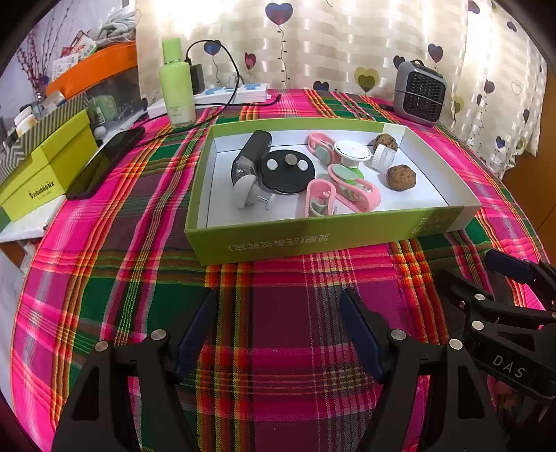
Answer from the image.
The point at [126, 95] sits 0.344 m from the camera.
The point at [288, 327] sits 0.111 m from the camera.
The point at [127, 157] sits 0.236 m from the camera.
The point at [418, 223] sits 0.127 m from the camera.
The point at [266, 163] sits 0.165 m from the camera.
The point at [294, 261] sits 0.136 m from the camera.
